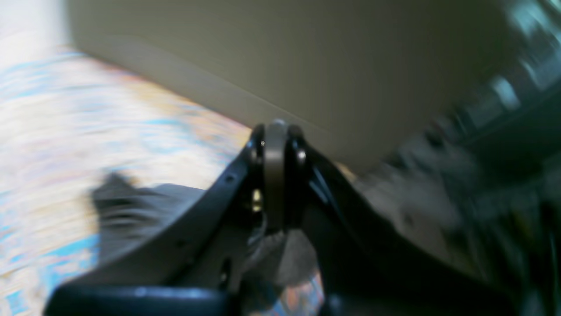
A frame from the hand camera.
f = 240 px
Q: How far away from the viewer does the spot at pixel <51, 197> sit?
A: It's about 33.3 cm away.
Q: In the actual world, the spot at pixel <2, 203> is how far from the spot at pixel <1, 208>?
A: The distance is about 0.7 cm.
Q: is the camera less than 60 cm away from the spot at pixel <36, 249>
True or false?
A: True.
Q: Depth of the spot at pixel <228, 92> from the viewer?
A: It's roughly 50.0 cm from the lens.
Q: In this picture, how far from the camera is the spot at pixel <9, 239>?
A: Maybe 28.8 cm.
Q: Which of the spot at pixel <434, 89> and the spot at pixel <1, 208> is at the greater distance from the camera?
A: The more distant is the spot at pixel <434, 89>.
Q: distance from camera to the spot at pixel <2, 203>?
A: Maybe 30.3 cm.
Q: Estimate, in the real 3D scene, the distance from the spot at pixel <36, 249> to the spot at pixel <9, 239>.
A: 3.2 cm or so.
